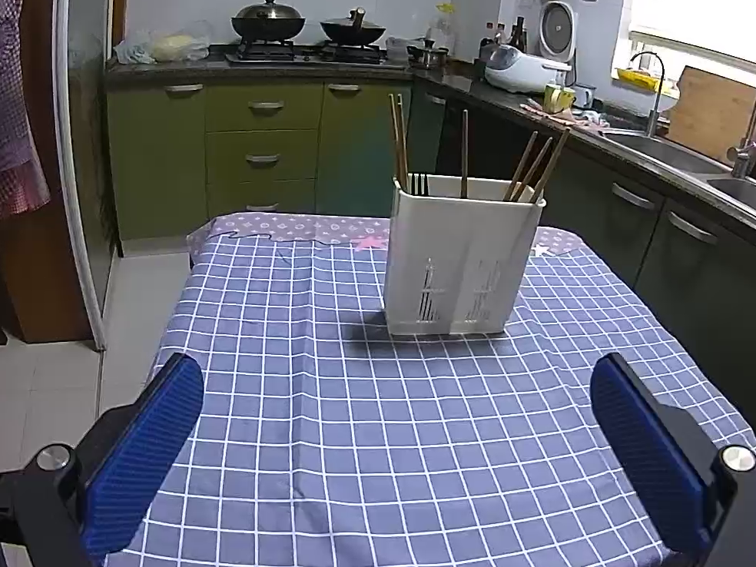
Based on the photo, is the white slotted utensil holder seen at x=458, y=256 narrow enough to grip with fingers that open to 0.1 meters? no
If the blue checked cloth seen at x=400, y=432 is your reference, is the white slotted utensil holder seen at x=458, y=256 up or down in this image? up
